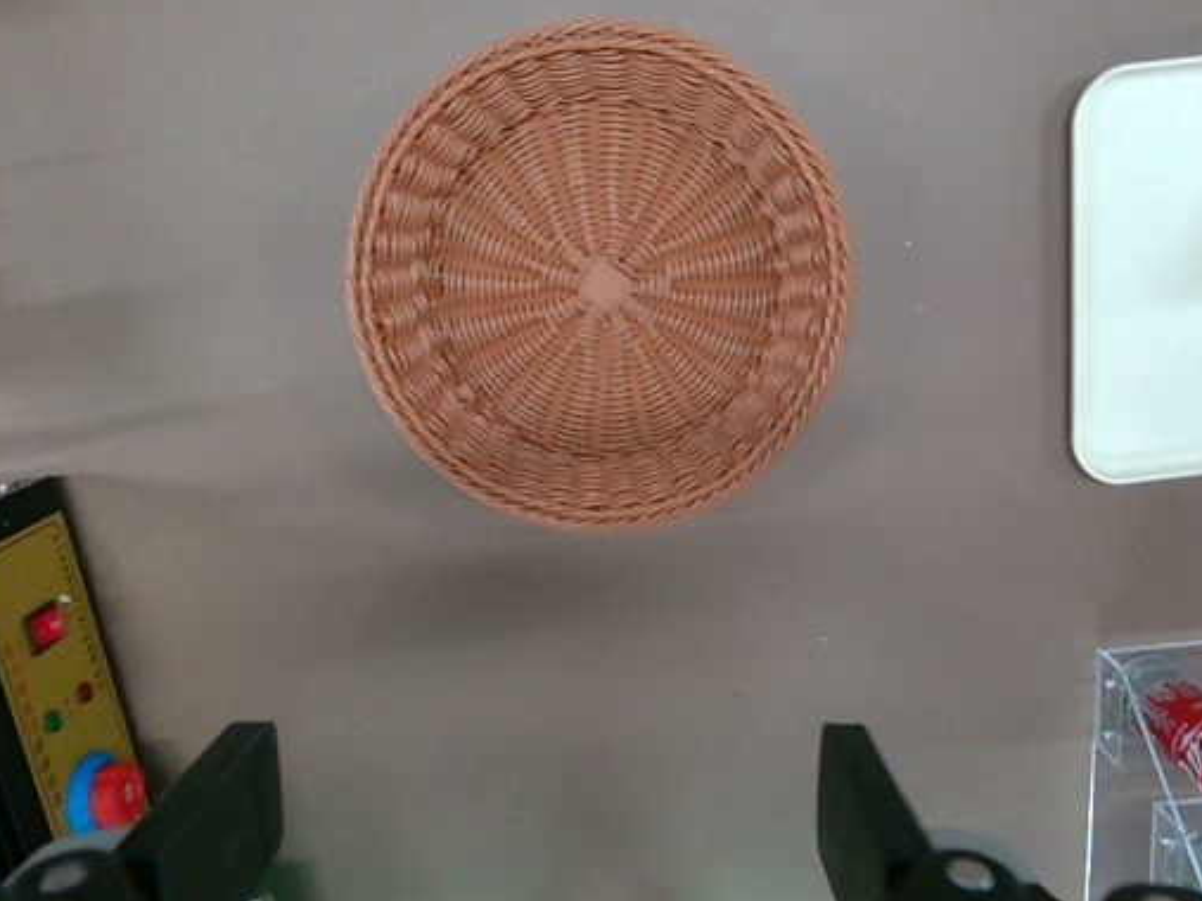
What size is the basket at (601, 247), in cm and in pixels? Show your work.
Actual size: about 28.9 cm
Edge pixels: (599, 22), (599, 527)
Size in the image = 527 - 22 = 505 px
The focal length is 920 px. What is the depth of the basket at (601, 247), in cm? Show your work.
Distance = focal length * actual size / size in the image = 920 * 28.9 / 505 = 52.6 cm
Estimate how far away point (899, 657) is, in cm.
64.9
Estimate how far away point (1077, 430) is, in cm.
60.7
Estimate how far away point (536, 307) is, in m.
0.584
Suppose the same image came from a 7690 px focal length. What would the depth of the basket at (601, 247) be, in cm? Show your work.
Distance = focal length * actual size / size in the image = 7690 * 28.9 / 505 = 440.1 cm
